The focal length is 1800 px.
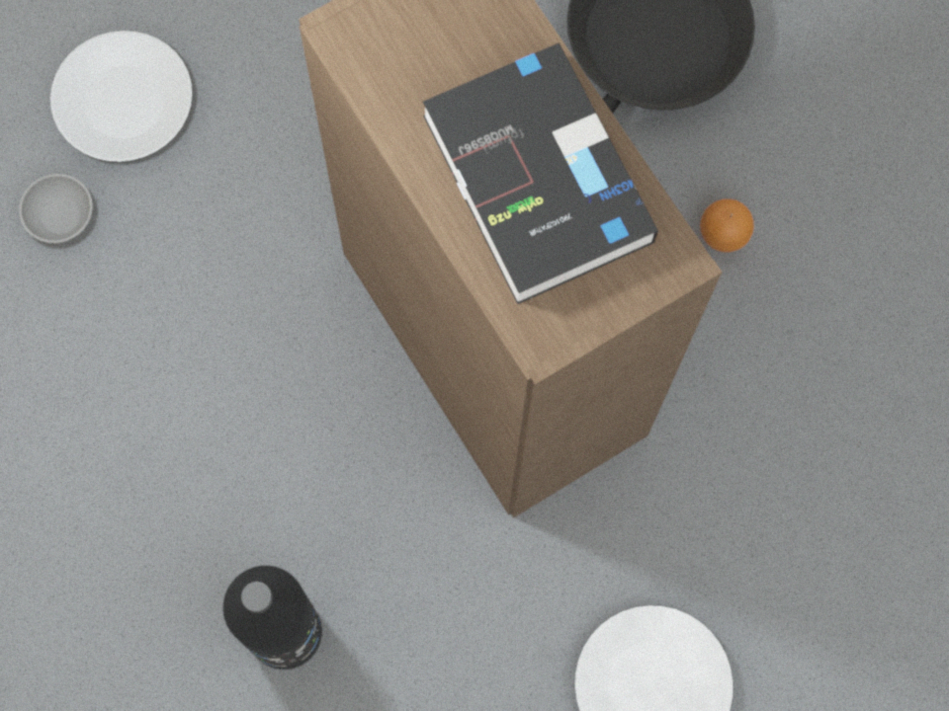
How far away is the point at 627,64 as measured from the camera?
2318mm

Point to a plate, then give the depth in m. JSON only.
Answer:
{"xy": [121, 96], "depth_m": 2.301}

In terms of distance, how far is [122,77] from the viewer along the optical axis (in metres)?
2.308

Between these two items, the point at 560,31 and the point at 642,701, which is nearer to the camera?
the point at 642,701

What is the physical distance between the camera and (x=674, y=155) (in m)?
2.290

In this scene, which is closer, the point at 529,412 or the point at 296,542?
the point at 529,412

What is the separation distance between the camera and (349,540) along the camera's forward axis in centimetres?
215.5

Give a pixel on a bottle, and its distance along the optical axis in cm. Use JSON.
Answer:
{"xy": [272, 617], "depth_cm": 185.6}

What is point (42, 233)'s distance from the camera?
2.244 metres

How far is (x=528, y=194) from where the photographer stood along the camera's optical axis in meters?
1.554

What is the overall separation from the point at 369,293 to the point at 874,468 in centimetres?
65.4

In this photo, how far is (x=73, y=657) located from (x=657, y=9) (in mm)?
1097

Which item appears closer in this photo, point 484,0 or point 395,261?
point 484,0

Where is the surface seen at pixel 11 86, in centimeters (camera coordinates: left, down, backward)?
(59.4, -34.6, -230.8)

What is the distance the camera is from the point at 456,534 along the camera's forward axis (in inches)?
84.96

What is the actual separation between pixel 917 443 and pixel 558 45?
851 millimetres

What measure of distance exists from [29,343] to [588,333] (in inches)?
36.47

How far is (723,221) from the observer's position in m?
2.203

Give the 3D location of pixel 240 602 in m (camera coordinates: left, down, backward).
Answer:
(0.241, 0.256, -1.857)
